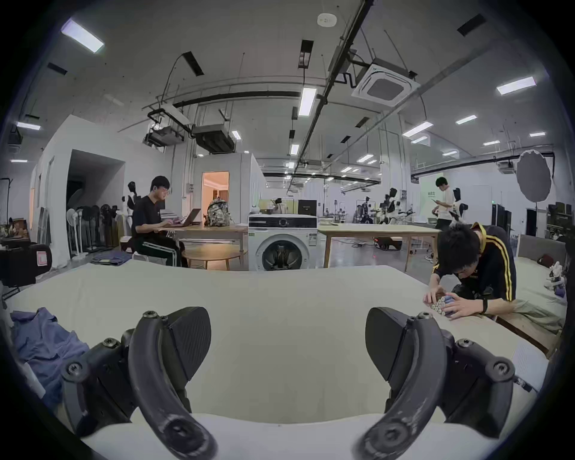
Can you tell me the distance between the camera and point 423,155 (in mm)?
6785

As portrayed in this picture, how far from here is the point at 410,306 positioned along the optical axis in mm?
491

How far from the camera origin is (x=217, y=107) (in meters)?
5.291

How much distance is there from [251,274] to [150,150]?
6166 mm

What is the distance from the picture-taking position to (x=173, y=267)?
2.841 ft

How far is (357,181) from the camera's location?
25.541 feet

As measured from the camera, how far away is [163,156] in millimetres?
4763

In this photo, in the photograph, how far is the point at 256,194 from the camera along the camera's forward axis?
7.448 m

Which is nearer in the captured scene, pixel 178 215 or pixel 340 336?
pixel 340 336

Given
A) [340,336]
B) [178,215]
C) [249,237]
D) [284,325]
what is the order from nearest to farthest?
[340,336]
[284,325]
[249,237]
[178,215]

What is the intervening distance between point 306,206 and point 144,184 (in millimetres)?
6842

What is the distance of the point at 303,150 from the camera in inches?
279.66

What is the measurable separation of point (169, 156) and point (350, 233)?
6.666m

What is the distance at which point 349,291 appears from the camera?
2.186 feet

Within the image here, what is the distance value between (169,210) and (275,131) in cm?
633.1

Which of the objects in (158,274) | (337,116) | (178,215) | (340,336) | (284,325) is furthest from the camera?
(337,116)

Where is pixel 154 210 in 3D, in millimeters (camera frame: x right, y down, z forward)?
(-1445, -218, 1470)

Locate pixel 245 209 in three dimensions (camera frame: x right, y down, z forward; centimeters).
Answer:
(-157.3, -77.9, 625.8)

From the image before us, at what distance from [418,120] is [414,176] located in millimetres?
3805

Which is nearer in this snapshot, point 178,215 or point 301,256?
point 301,256

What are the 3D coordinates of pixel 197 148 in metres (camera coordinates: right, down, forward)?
(-3.642, -3.309, 5.798)

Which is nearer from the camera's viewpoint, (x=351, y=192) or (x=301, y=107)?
(x=301, y=107)

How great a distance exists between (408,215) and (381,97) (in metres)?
2.842
